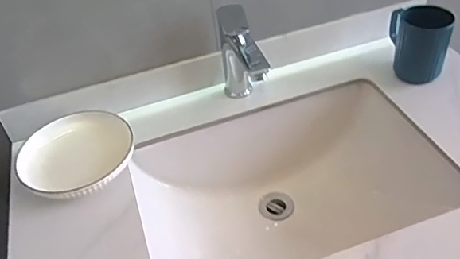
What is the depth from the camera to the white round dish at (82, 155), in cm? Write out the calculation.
Edges: (19, 181), (130, 126)
Physical size across the line of sight: about 18.6 cm
Size in pixels = sqrt((130 - 19)^2 + (181 - 126)^2) = 124 px
Focal length: about 460 px
Distance from the camera = focal length * physical size / size in pixels = 460 * 18.6 / 124 = 69.0 cm
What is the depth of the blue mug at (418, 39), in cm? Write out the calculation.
Edges: (422, 5), (422, 84)
Physical size across the line of sight: about 13.2 cm
Size in pixels = 84 - 5 = 79 px
Distance from the camera = focal length * physical size / size in pixels = 460 * 13.2 / 79 = 76.9 cm
